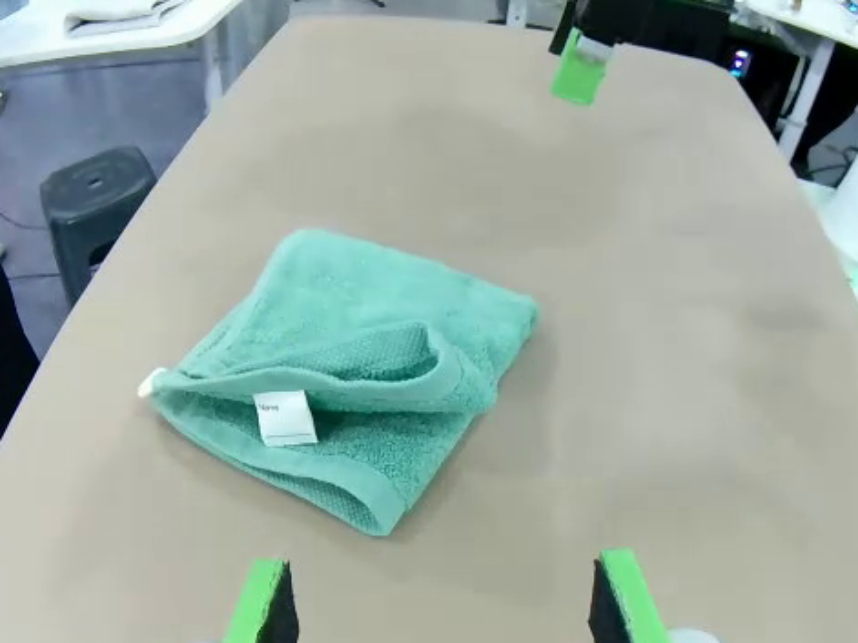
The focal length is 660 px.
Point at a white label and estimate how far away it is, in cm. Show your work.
Location: (285, 418)
Edge pixels: (259, 423), (310, 414)
Size in pixels = sqrt((310 - 259)^2 + (423 - 414)^2) = 52 px
Real size: about 2.8 cm
Distance from the camera = focal length * real size / size in pixels = 660 * 2.8 / 52 = 35.5 cm
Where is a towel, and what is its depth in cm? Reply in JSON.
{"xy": [345, 368], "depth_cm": 37.0}
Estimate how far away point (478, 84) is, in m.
0.648
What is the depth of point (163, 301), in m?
0.420
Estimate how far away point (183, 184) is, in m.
0.510
